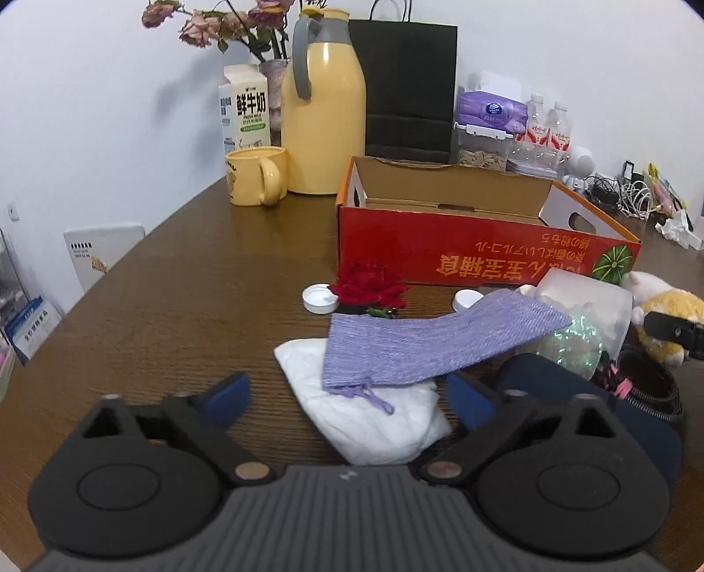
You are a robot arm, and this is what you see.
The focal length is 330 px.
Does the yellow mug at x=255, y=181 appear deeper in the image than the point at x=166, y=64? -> no
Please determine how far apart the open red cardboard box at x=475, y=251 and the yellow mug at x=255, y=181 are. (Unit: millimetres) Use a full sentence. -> Taking depth into account, the open red cardboard box at x=475, y=251 and the yellow mug at x=255, y=181 are 328 mm apart.
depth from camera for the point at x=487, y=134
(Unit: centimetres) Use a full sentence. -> The camera sees the point at x=487, y=134 at a depth of 52.6 cm.
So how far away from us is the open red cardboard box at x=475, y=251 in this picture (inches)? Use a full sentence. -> The z-distance from the camera to the open red cardboard box at x=475, y=251 is 10.6 in.
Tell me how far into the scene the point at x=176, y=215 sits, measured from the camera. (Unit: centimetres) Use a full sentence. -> The point at x=176, y=215 is at a depth of 45.0 cm.
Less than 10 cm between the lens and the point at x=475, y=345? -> no
